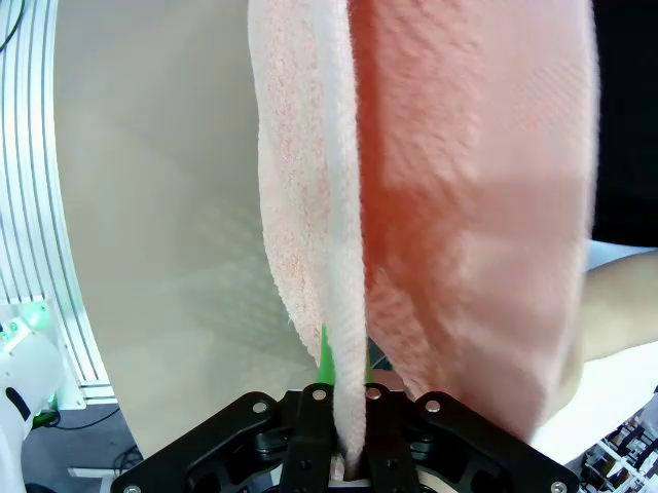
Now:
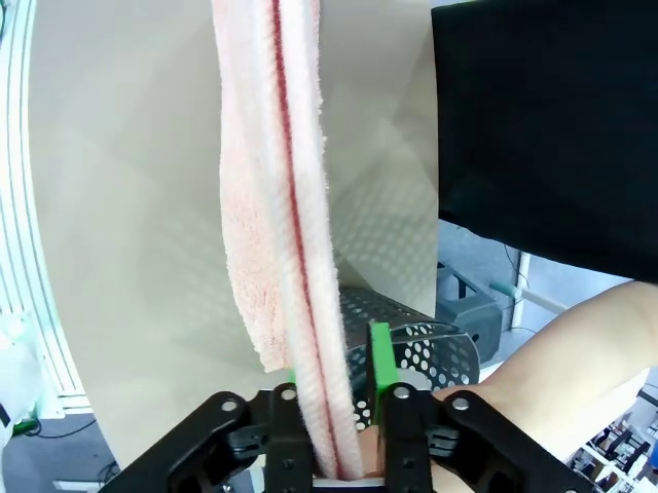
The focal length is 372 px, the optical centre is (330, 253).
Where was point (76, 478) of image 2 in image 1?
[91, 465]
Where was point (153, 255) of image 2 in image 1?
[188, 239]
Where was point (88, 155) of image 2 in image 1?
[119, 134]
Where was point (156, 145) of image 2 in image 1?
[193, 124]
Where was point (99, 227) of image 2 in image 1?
[130, 210]
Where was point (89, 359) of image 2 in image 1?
[117, 349]
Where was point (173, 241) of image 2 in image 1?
[210, 225]
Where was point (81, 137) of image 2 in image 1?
[112, 114]
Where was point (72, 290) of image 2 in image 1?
[100, 276]
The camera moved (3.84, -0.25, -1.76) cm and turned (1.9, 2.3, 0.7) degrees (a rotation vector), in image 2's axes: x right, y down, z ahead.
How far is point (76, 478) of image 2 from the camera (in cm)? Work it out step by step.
In image 1: (91, 465)
Lens distortion: too large to triangulate
Depth by eye ~ 140.6 cm
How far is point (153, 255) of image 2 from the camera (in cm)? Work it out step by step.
In image 1: (188, 239)
Lens distortion: too large to triangulate
Depth by eye ~ 45.9 cm
